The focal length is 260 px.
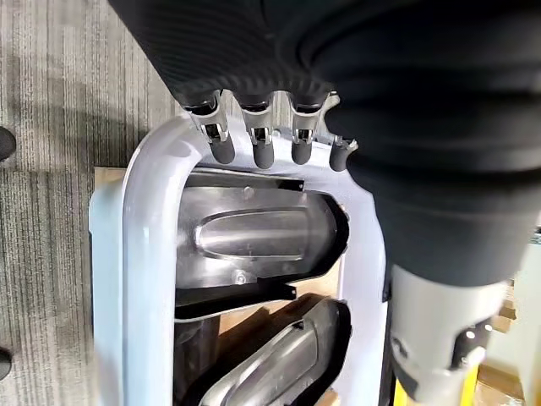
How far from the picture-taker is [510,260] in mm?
52

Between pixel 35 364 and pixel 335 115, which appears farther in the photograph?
pixel 35 364

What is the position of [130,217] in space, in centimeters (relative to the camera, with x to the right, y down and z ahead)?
(-7.0, 0.0, 12.8)

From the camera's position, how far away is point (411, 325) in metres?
0.067

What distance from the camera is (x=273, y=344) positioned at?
0.281 meters

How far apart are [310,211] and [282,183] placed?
6.5 centimetres

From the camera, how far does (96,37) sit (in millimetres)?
498

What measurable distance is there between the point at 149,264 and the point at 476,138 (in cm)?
13.3

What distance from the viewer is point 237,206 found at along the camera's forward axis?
0.878 feet

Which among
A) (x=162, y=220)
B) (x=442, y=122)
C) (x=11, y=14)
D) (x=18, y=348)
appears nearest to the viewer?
(x=442, y=122)

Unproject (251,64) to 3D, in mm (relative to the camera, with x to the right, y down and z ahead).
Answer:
(-7, -40, 69)

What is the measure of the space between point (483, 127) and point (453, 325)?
0.043 meters

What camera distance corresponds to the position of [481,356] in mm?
63

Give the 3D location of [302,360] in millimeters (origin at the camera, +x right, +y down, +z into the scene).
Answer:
(31, 173, 322)

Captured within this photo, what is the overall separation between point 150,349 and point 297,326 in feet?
0.678

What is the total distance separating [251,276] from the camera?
0.282 meters

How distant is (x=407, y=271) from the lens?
6.3cm

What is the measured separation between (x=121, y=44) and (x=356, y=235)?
1.921 feet

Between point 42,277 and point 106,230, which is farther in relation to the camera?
point 42,277

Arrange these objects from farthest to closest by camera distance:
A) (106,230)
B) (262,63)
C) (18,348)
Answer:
(18,348) > (106,230) > (262,63)

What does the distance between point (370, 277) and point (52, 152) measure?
592 millimetres

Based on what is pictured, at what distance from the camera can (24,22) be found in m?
0.424
